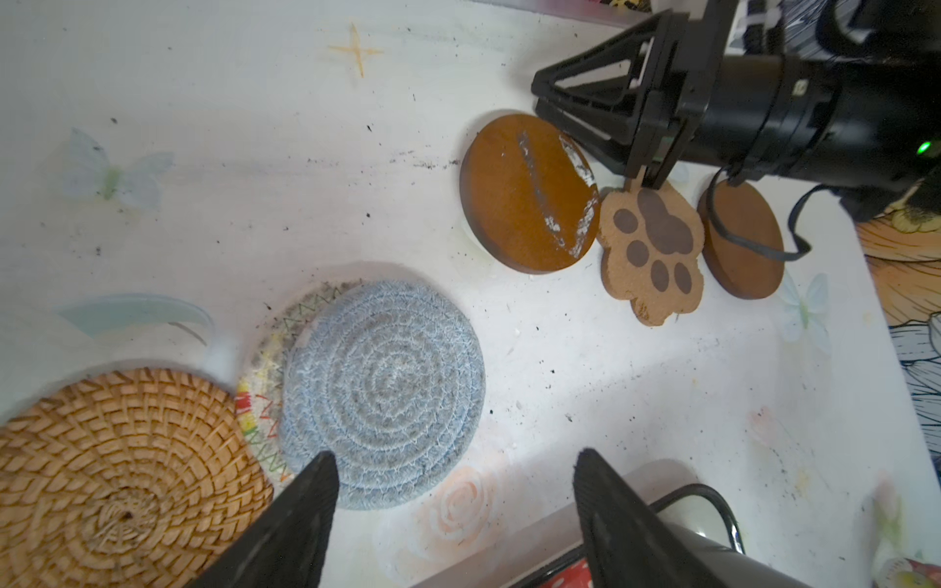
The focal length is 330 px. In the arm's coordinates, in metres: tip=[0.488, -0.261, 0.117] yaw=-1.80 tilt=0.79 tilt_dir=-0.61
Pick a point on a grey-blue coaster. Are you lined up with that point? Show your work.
Grey-blue coaster: pixel (383, 378)
Spot straight below the gripper: (398, 429)
Error right in the image ≈ -0.009 m
Error up in the image ≈ 0.024 m
Image right, in the arm's axes = (cos(yaw), sin(yaw)) = (cos(-1.80), sin(-1.80)) = (-0.227, -0.974)
Image up, in the arm's axes = (-sin(yaw), cos(yaw)) = (0.974, -0.227)
Move = error right × image right + error up × image up = -0.009 × (-0.227, -0.974) + 0.024 × (0.974, -0.227) = (0.025, 0.003) m
Target = tip + move = (0.488, -0.261) + (0.025, 0.003) = (0.513, -0.258) m
Length of the move = √(0.025² + 0.003²) = 0.025 m
Lined up (within 0.02 m)? 0.025 ≥ 0.02, so no
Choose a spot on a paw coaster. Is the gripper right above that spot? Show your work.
Paw coaster: pixel (652, 225)
Spot straight below the gripper: (398, 429)
Error right in the image ≈ 0.205 m
Error up in the image ≈ 0.136 m
Image right, in the arm's axes = (cos(yaw), sin(yaw)) = (cos(-1.80), sin(-1.80)) = (-0.227, -0.974)
Image up, in the arm's axes = (-sin(yaw), cos(yaw)) = (0.974, -0.227)
Move = error right × image right + error up × image up = 0.205 × (-0.227, -0.974) + 0.136 × (0.974, -0.227) = (0.086, -0.231) m
Target = tip + move = (0.488, -0.261) + (0.086, -0.231) = (0.574, -0.492) m
Length of the move = √(0.086² + (-0.231)²) = 0.246 m
Lined up (within 0.02 m)? 0.246 ≥ 0.02, so no
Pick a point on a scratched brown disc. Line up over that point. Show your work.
Scratched brown disc: pixel (527, 180)
Spot straight below the gripper: (398, 429)
Error right in the image ≈ 0.084 m
Error up in the image ≈ 0.148 m
Image right, in the arm's axes = (cos(yaw), sin(yaw)) = (cos(-1.80), sin(-1.80)) = (-0.227, -0.974)
Image up, in the arm's axes = (-sin(yaw), cos(yaw)) = (0.974, -0.227)
Move = error right × image right + error up × image up = 0.084 × (-0.227, -0.974) + 0.148 × (0.974, -0.227) = (0.125, -0.115) m
Target = tip + move = (0.488, -0.261) + (0.125, -0.115) = (0.613, -0.376) m
Length of the move = √(0.125² + (-0.115)²) = 0.170 m
Already lined up (within 0.02 m)? 0.170 ≥ 0.02, so no
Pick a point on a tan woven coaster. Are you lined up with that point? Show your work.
Tan woven coaster: pixel (135, 484)
Spot straight below the gripper: (398, 429)
Error right in the image ≈ -0.108 m
Error up in the image ≈ -0.016 m
Image right, in the arm's axes = (cos(yaw), sin(yaw)) = (cos(-1.80), sin(-1.80)) = (-0.227, -0.974)
Image up, in the arm's axes = (-sin(yaw), cos(yaw)) = (0.974, -0.227)
Move = error right × image right + error up × image up = -0.108 × (-0.227, -0.974) + (-0.016) × (0.974, -0.227) = (0.009, 0.109) m
Target = tip + move = (0.488, -0.261) + (0.009, 0.109) = (0.497, -0.152) m
Length of the move = √(0.009² + 0.109²) = 0.109 m
Lined up (within 0.02 m)? 0.109 ≥ 0.02, so no
